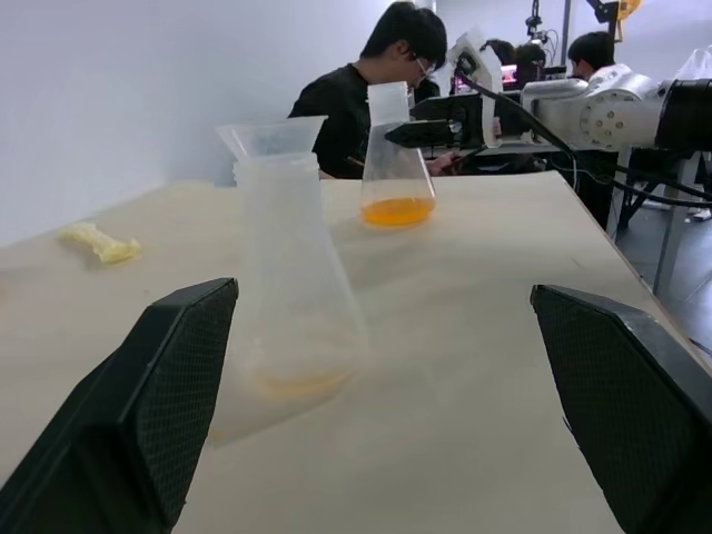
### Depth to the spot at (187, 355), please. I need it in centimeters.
Approximately 7.2 centimeters

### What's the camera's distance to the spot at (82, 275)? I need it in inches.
Approximately 19.1 inches

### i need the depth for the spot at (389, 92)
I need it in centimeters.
Approximately 43.1 centimeters

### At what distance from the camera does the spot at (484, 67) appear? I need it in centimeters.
Approximately 42.8 centimeters

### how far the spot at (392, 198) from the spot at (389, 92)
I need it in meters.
Approximately 0.114 meters

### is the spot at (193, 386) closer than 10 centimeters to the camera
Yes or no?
Yes

